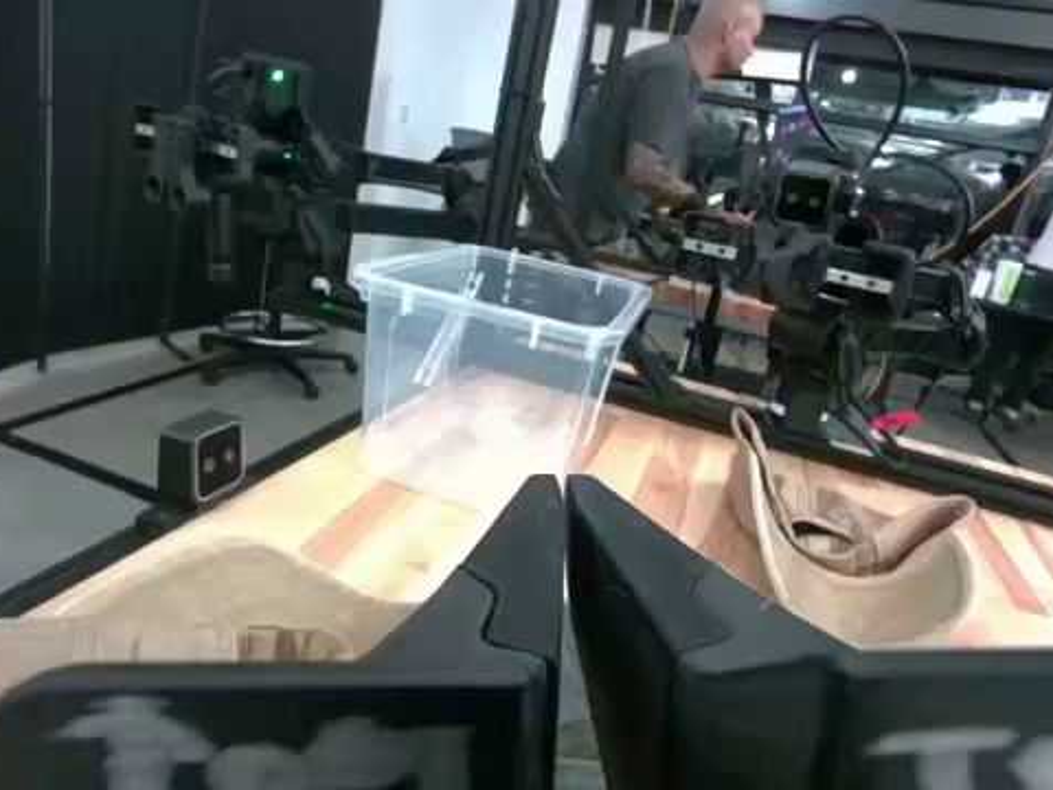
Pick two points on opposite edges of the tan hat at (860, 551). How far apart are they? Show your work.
Physical span ~ 17.4 cm
Edge pixels: (730, 500), (973, 596)
Apparent span = sqrt((973 - 730)**2 + (596 - 500)**2) = 261 px
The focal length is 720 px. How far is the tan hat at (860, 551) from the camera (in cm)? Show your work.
Distance = focal length * physical span / apparent span = 720 * 17.4 / 261 = 48.0 cm
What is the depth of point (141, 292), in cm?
286.8
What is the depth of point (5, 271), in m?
2.320
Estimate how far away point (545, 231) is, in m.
0.786
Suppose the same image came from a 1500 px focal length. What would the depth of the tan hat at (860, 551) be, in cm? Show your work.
Distance = focal length * physical span / apparent span = 1500 * 17.4 / 261 = 100.0 cm
